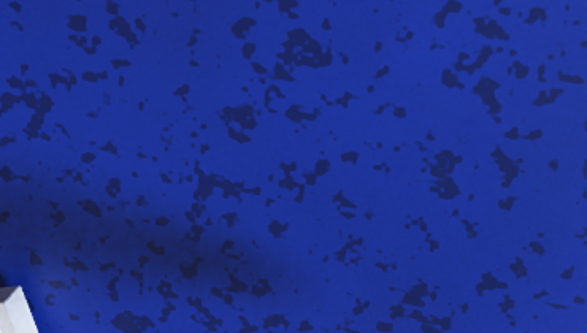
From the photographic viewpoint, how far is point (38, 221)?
7.36 inches

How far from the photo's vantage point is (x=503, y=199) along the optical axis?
16.3cm

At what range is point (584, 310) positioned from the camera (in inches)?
6.64

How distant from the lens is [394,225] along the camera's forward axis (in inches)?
6.69

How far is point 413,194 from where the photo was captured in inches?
6.55

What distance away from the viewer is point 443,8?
0.495ft

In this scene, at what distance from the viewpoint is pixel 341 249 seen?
174 millimetres

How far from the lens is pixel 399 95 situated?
6.26 inches
